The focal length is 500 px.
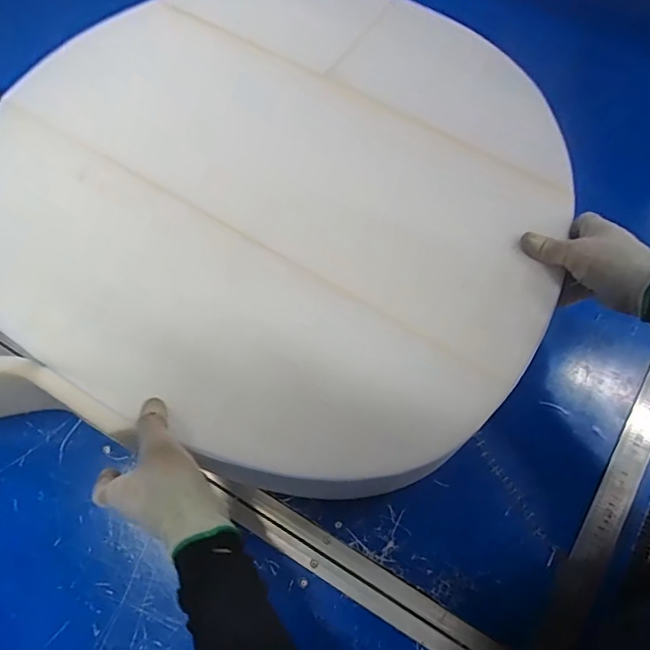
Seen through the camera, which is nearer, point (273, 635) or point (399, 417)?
point (273, 635)

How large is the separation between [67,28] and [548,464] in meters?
1.360

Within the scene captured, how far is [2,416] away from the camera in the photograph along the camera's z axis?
0.560m

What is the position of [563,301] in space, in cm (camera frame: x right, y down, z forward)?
(26.4, -1.8, 55.7)

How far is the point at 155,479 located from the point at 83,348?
0.186 m

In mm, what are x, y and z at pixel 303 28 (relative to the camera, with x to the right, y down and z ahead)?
(-31, -427, 821)

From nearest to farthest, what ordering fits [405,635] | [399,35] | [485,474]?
1. [405,635]
2. [485,474]
3. [399,35]

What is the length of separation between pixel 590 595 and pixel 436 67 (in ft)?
2.390

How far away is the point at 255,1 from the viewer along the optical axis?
798mm

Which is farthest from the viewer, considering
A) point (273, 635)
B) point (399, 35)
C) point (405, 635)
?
point (399, 35)

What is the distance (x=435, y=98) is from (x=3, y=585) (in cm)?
86.5

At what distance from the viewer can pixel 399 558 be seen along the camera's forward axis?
1.604 ft

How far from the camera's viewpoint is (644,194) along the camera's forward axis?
2.512 feet

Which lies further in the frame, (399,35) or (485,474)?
(399,35)

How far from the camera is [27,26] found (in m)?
1.207

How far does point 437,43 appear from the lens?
764 mm

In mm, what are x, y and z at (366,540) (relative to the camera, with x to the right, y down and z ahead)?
(44, 233, 499)

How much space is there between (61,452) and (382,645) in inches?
15.93

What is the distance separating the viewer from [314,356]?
0.509 metres

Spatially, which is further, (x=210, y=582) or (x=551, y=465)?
(x=551, y=465)

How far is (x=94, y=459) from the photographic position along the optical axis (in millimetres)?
547

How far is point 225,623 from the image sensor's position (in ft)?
1.078

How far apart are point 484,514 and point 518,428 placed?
108 millimetres
